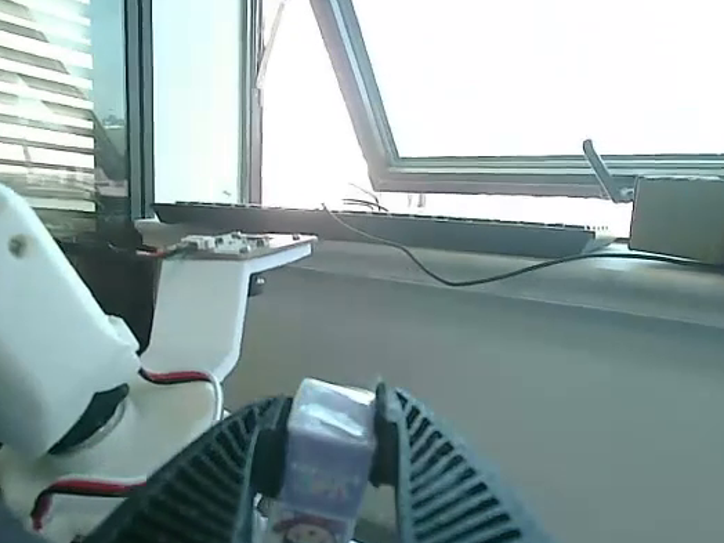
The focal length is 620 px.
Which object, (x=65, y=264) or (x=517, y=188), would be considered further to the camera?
(x=517, y=188)

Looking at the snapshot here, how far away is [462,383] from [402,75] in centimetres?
60.2

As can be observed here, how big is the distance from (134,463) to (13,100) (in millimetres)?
631

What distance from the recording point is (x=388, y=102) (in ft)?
3.320

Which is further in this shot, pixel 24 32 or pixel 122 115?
pixel 122 115

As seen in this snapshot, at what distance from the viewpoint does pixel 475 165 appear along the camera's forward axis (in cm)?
97.8

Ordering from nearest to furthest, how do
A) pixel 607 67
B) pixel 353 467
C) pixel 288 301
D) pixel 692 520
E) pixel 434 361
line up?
pixel 353 467 < pixel 692 520 < pixel 434 361 < pixel 288 301 < pixel 607 67

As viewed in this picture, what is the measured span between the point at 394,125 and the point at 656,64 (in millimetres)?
401

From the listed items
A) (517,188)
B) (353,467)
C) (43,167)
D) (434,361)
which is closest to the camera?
(353,467)

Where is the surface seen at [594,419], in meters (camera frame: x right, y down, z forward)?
(0.169, 0.108, 0.452)

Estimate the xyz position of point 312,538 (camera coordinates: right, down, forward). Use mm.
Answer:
(-10, 53, 122)

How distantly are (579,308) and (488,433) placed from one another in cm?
13.2

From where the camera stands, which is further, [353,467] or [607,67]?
[607,67]

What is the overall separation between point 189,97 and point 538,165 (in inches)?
19.41

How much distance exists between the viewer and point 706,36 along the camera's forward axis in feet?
2.374

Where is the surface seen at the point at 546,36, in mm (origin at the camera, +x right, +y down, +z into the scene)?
(240, -306, 824)

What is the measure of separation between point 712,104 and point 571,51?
181 mm

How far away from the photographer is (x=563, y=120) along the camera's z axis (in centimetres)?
87.3

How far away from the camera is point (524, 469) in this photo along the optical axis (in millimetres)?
490

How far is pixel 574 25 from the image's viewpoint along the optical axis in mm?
798

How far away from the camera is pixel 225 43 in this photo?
2.747 feet

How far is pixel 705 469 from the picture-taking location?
411 mm

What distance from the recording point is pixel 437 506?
0.300 ft
